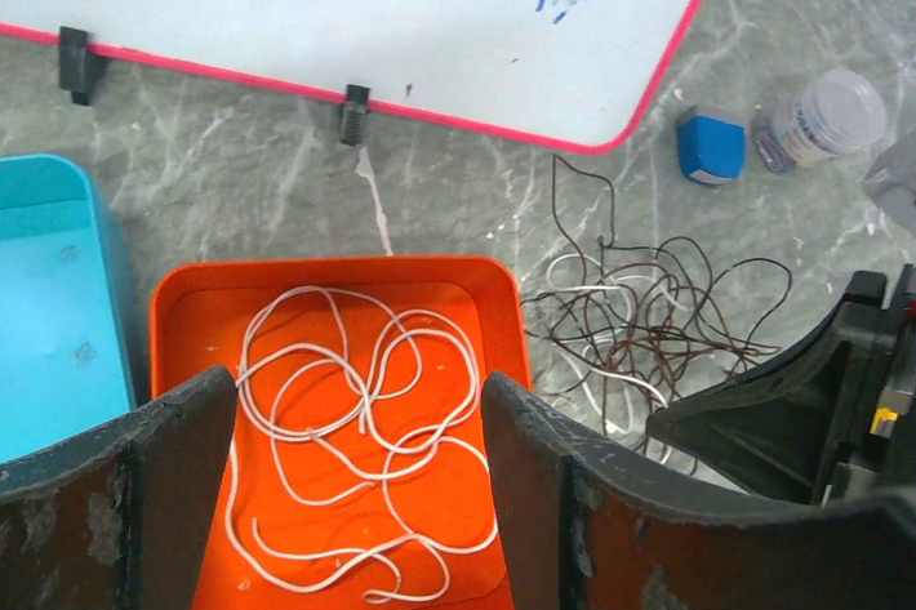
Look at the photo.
Prompt: lateral offset of the small blue block from the end effector's fingertips. Report lengths in centimetres. Round it. Write numbers in words.
Response: Twenty-four centimetres right.

Prompt: How big is the gap between the gripper tips and the shallow orange plastic tray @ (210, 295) (centimetres)? Round it. Write numbers in words.
Response: Nineteen centimetres.

